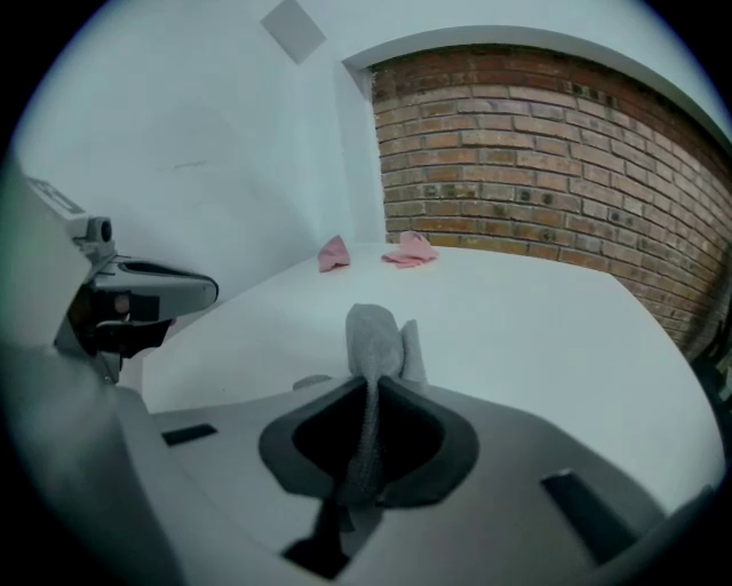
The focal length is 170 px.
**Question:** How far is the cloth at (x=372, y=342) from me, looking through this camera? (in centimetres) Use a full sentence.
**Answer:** The cloth at (x=372, y=342) appears at a camera distance of 11.7 cm.

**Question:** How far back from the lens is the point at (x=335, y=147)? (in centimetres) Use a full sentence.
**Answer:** The distance between the lens and the point at (x=335, y=147) is 42.0 cm.

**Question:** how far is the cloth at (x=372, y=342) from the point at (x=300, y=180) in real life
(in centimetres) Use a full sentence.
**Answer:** The direct distance between the point at (x=300, y=180) and the cloth at (x=372, y=342) works out to 58.3 cm.

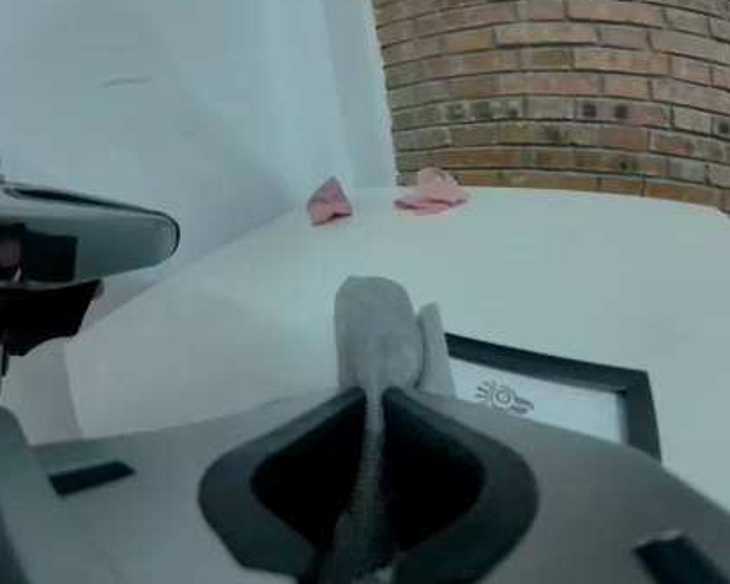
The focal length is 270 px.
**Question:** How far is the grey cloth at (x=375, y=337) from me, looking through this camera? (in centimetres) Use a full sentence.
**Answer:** The grey cloth at (x=375, y=337) appears at a camera distance of 12.1 cm.

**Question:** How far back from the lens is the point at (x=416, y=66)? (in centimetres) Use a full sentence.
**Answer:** The distance between the lens and the point at (x=416, y=66) is 52.5 cm.

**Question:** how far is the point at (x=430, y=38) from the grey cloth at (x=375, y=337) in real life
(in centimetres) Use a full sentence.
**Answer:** The direct distance between the grey cloth at (x=375, y=337) and the point at (x=430, y=38) works out to 73.6 cm.

